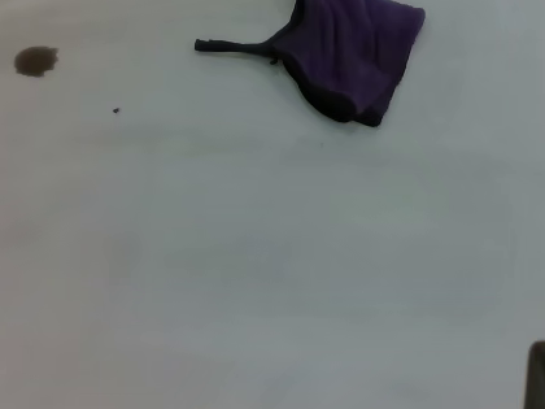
nearer item, the rag seen at (349,44) vs pixel (349,386): Pixel (349,386)
distance camera to pixel (261,139): 57.6cm
pixel (326,382) vs pixel (271,175) farther: Pixel (271,175)
pixel (100,46) distance from lens: 63.0cm
range delta pixel (7,82) minus pixel (177,378): 12.5cm
dist the rag seen at (349,44) to pixel (326,382): 26.2cm
d(pixel (261,139), pixel (177,378)): 18.2cm
